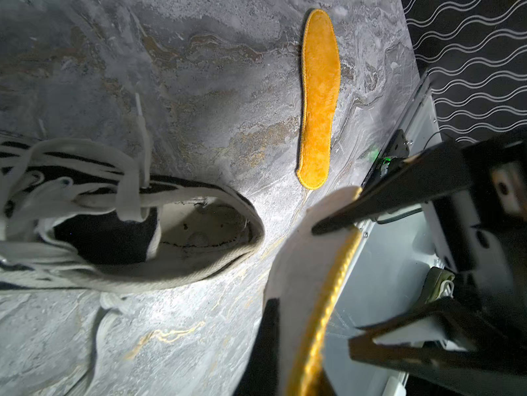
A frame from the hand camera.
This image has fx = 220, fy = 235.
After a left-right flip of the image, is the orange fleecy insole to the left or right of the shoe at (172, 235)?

Left.

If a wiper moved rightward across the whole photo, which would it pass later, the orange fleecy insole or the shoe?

The orange fleecy insole.

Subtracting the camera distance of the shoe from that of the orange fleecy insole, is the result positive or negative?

Positive.

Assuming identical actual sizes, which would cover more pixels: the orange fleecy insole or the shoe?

The shoe.

